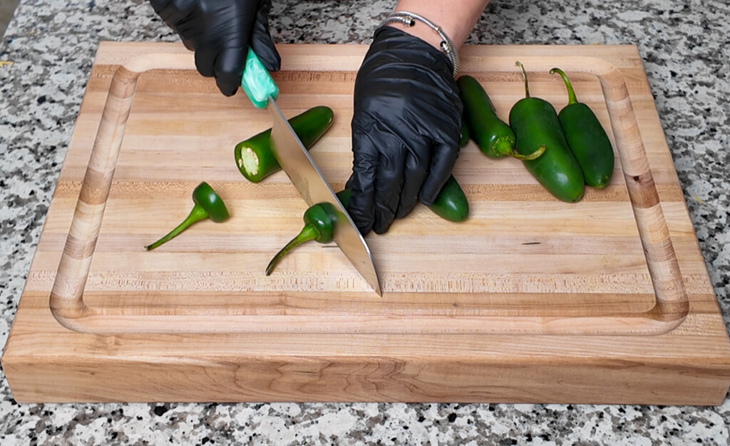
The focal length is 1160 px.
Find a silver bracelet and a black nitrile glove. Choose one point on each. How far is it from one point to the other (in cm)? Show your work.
Silver bracelet: pixel (435, 28), depth ≈ 99.3 cm
Black nitrile glove: pixel (401, 128), depth ≈ 92.6 cm
Difference across the image ≈ 9.7 cm
Depth difference = 99.3 - 92.6 = 6.7 cm
Straight-line distance = √(difference across the image² + depth difference²) = √(9.7² + 6.7²) = 11.8 cm
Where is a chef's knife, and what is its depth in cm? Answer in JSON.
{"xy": [304, 169], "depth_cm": 93.6}
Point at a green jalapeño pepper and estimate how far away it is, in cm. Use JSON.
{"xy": [328, 219], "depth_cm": 91.0}
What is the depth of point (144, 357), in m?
0.863
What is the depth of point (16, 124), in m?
1.096
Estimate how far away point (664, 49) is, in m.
1.194
